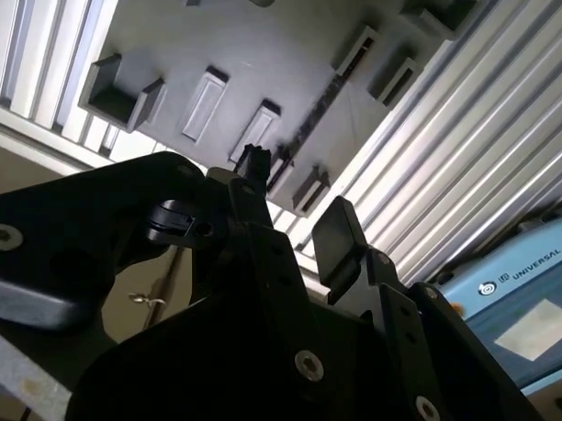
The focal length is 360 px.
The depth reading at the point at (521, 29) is 26 centimeters.
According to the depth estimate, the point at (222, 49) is 26 centimeters from the camera.
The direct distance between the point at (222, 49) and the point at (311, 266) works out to 22 centimeters.
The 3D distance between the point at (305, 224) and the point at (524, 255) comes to 20 centimeters.
